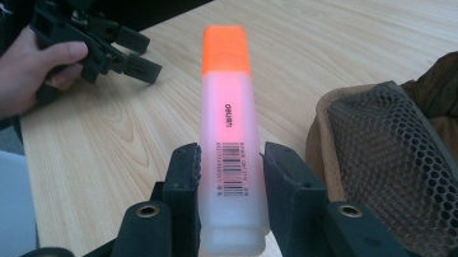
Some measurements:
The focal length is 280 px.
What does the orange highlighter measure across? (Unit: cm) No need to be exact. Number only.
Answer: 2
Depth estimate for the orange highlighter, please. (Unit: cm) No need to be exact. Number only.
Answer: 9
